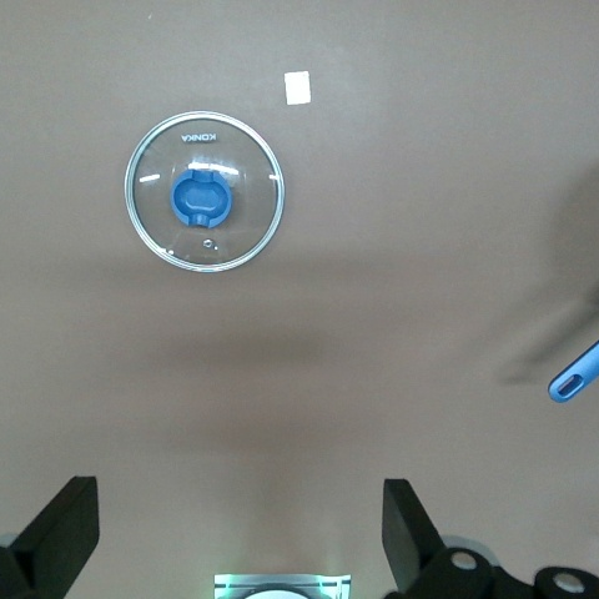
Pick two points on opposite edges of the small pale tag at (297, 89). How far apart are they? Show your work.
Actual size ≈ 3.0 cm
Endpoints: (296, 73), (299, 104)
Size in the image = sqrt((299 - 296)^2 + (104 - 73)^2) = 31 px
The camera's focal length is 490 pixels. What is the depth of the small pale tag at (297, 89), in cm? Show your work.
Depth = focal length * actual size / size in the image = 490 * 3.0 / 31 = 47.4 cm
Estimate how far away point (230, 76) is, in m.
0.492
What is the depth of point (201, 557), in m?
0.688
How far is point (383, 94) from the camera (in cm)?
50.2
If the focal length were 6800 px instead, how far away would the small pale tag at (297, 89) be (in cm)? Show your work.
Depth = focal length * actual size / size in the image = 6800 * 3.0 / 31 = 658.1 cm
